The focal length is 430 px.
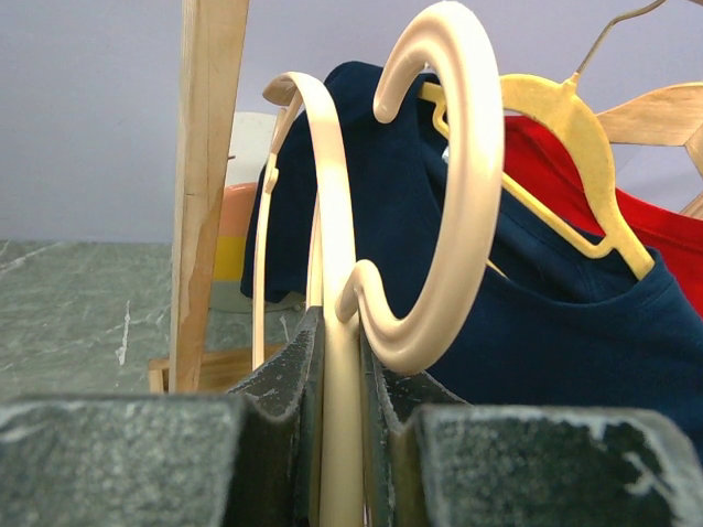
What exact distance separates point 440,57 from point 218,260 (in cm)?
50.8

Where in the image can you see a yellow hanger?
[572,120]

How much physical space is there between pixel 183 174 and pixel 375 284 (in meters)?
0.124

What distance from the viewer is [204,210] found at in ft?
0.648

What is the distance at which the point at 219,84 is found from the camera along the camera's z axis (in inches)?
6.21

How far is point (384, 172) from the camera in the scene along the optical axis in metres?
0.363

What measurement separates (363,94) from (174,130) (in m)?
0.340

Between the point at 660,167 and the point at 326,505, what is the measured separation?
91.6cm

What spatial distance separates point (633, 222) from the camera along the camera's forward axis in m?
0.343

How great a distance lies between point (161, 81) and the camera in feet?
1.745

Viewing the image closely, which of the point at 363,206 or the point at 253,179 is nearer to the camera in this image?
the point at 363,206

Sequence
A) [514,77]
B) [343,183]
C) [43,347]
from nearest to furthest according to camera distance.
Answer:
[343,183], [514,77], [43,347]

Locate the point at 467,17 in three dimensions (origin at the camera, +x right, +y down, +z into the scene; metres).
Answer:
(0.018, -0.038, 0.066)

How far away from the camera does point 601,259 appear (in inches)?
9.89

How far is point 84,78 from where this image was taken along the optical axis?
507mm

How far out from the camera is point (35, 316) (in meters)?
0.561

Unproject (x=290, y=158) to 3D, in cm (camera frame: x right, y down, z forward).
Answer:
(-5.6, -9.6, 39.4)

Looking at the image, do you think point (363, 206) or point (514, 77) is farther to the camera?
point (363, 206)
